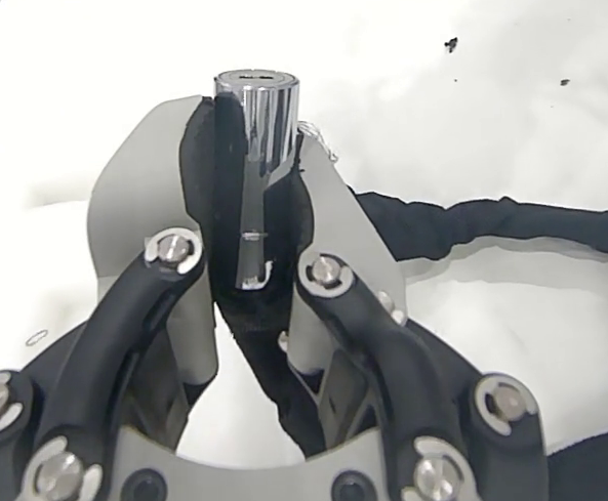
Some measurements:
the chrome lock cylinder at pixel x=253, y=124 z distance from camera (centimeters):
9.8
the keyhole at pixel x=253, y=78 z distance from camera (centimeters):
10.0
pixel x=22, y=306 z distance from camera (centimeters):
22.4
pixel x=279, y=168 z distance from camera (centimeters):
10.4
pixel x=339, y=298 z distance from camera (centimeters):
8.5
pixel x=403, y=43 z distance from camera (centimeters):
33.4
